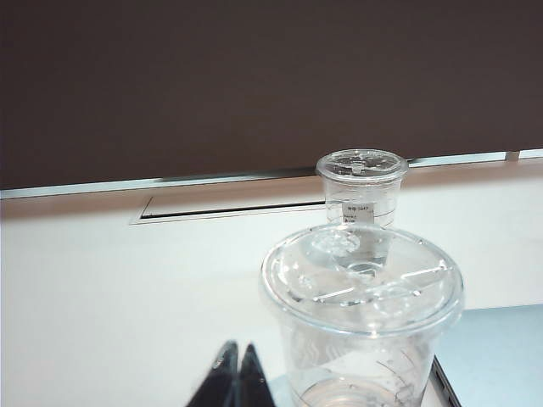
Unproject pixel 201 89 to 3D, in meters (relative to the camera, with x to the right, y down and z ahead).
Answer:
(-0.129, -0.193, 0.645)

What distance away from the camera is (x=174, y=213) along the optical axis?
622 millimetres

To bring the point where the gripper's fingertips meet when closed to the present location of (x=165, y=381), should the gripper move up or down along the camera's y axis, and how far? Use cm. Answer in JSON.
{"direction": "down", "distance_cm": 10.5}

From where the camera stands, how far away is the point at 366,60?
25.34 inches

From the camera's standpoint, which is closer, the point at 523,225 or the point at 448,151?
the point at 523,225

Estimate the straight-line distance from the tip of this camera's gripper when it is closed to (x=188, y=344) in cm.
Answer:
27.8

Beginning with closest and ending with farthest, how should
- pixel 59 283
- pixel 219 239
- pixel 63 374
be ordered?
pixel 63 374 < pixel 59 283 < pixel 219 239

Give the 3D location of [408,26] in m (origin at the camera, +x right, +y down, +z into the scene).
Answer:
(0.209, -0.286, 0.623)

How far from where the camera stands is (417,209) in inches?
22.93

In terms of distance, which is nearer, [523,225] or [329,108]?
[523,225]

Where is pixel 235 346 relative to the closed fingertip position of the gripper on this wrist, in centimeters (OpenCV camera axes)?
(-2.9, 8.9, 24.9)

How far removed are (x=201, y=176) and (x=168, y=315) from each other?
0.379 m

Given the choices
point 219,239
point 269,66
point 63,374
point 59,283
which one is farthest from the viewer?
point 269,66

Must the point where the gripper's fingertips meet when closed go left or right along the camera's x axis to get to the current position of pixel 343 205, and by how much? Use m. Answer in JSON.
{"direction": "right", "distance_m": 0.076}

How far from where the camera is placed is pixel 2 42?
58.9cm

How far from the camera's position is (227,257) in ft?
1.594

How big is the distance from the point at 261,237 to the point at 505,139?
0.521 meters

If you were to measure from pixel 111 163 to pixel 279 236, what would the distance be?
36.5 cm

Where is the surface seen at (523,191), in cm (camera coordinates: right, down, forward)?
(39.7, -2.2, 62.6)

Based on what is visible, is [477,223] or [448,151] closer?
[477,223]

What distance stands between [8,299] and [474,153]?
0.773 m

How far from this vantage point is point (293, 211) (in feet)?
1.971

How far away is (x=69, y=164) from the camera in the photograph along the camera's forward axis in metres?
0.691

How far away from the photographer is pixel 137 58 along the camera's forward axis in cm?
61.5

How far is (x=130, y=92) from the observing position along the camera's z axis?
640mm

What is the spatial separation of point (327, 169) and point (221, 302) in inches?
7.01

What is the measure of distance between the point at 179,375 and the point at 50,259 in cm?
29.8
